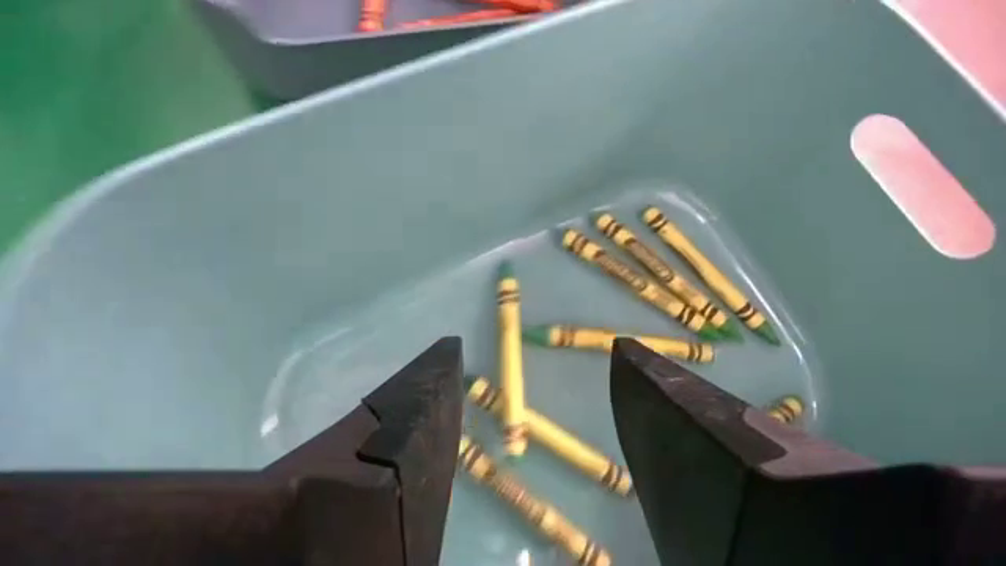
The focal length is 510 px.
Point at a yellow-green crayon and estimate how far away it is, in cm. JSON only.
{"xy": [577, 244], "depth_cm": 24.9}
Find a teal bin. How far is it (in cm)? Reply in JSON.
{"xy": [253, 269], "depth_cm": 16.2}
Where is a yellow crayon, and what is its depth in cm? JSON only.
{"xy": [543, 516], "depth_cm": 20.4}
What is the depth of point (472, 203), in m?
0.205
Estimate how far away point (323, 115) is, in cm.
13.1
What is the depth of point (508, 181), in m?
0.206
